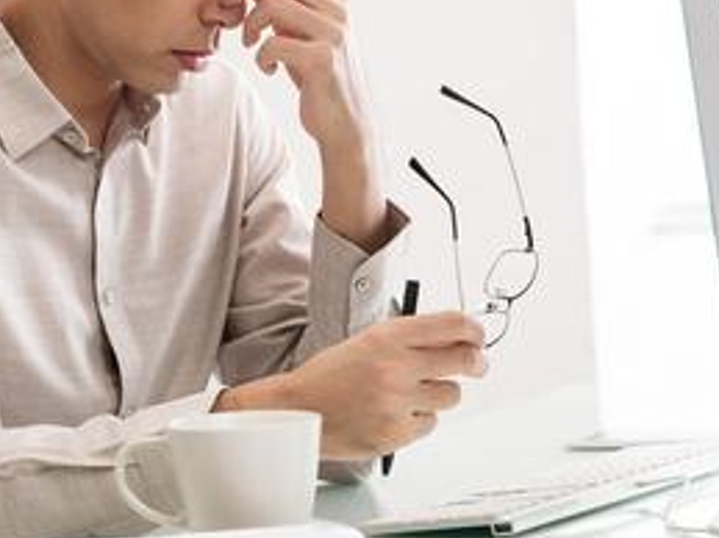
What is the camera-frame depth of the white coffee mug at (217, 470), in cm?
113.9
